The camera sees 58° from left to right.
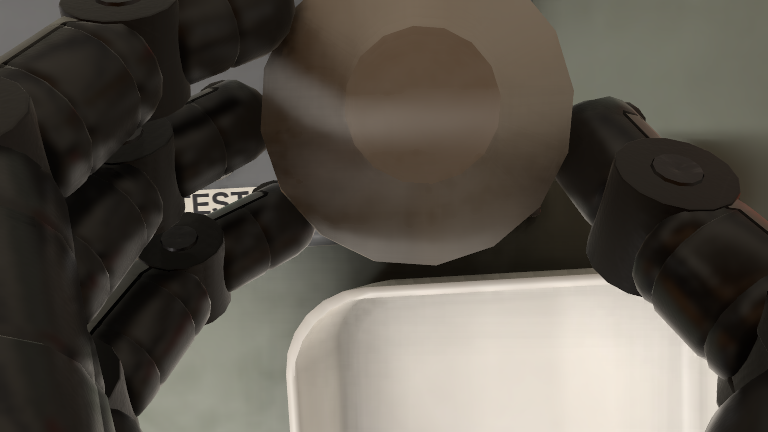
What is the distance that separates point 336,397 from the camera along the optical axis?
319mm

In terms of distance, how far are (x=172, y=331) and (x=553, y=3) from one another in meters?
0.267

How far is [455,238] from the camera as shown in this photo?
0.118 metres

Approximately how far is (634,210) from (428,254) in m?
0.034

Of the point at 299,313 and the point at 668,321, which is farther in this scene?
the point at 299,313

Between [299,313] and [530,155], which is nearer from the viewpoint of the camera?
[530,155]

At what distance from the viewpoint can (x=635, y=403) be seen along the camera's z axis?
1.110 feet

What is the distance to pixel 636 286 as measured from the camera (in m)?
0.112

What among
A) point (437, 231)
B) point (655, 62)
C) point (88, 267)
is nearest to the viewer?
point (88, 267)

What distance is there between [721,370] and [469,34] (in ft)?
0.199

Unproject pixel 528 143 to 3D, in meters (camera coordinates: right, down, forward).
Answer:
(0.023, -0.012, 0.113)

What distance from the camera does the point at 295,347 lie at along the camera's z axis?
25.1 centimetres

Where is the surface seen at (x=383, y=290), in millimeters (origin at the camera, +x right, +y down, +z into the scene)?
(0, 27, 250)

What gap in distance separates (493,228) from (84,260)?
64mm

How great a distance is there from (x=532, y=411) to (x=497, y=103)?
262 millimetres

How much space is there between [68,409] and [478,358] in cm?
29.7

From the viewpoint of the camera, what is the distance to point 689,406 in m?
0.337

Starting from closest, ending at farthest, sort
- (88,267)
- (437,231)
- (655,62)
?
(88,267), (437,231), (655,62)

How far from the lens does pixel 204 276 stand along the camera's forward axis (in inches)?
4.98

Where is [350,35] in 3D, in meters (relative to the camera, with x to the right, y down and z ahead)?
(-0.005, -0.028, 0.109)

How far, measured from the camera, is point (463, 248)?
12.1 centimetres

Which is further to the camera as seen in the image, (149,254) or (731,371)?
(149,254)

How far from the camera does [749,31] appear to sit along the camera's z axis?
1.080ft
